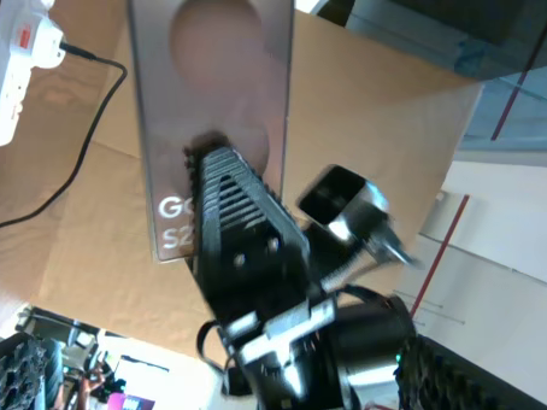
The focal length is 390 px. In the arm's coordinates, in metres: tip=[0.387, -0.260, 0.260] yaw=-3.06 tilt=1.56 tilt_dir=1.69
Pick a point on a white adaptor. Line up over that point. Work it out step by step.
White adaptor: pixel (25, 40)
Spot straight below the gripper: left of the picture
Gap right in the picture ~ 0.004 m
Gap up in the picture ~ -0.359 m
Picture right, in the arm's axes = (cos(yaw), sin(yaw)) = (cos(-3.06), sin(-3.06)) = (-0.997, -0.082)
Picture up, in the arm's axes = (-sin(yaw), cos(yaw)) = (0.082, -0.997)
Move = gap right * picture right + gap up * picture up = 0.004 * (-0.997, -0.082) + (-0.359) * (0.082, -0.997) = (-0.033, 0.358) m
Goal = tip + move = (0.387, -0.260) + (-0.033, 0.358) = (0.354, 0.098) m
Length of the move = sqrt((-0.033)**2 + 0.358**2) = 0.360 m
Lined up to begin with (within 0.02 m)? 0.360 >= 0.02, so no
